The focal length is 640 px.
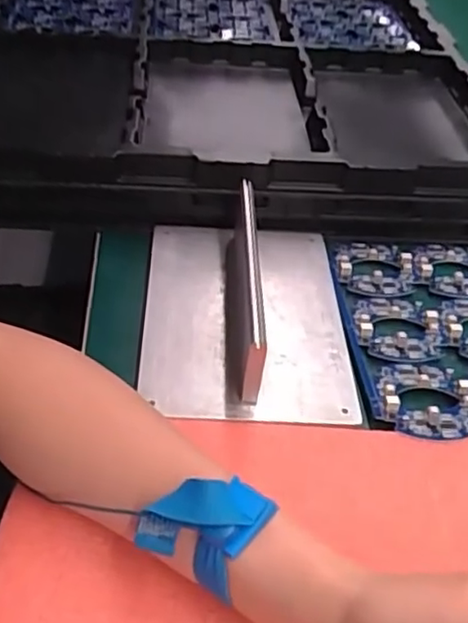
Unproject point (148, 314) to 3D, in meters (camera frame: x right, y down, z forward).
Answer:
(-0.060, 0.002, 0.443)

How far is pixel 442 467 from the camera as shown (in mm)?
371

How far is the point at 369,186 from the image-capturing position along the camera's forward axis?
1.709ft

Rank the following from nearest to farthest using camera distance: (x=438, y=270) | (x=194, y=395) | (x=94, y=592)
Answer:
(x=94, y=592) < (x=194, y=395) < (x=438, y=270)

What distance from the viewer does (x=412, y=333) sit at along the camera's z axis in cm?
46.3

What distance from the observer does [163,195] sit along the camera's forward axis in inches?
20.15

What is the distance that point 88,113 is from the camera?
1.991ft

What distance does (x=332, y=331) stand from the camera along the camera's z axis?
45.0cm

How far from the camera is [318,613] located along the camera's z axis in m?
0.24

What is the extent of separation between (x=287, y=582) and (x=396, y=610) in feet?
0.14

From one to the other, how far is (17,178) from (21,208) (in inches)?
1.08

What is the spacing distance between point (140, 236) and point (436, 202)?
24.4 cm

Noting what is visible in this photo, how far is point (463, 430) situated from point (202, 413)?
0.16 m

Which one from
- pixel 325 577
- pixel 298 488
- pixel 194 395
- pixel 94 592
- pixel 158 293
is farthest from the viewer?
pixel 158 293

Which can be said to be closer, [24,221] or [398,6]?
[24,221]

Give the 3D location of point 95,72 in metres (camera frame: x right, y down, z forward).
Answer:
(-0.138, -0.239, 0.642)

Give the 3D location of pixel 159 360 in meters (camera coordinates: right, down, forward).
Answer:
(-0.048, 0.032, 0.411)

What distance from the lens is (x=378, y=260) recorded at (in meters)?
0.52

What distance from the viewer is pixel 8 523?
331mm

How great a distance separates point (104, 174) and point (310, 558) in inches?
13.59

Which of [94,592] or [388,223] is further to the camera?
[388,223]

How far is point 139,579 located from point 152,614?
0.75 inches

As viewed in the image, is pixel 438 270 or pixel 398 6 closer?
pixel 438 270
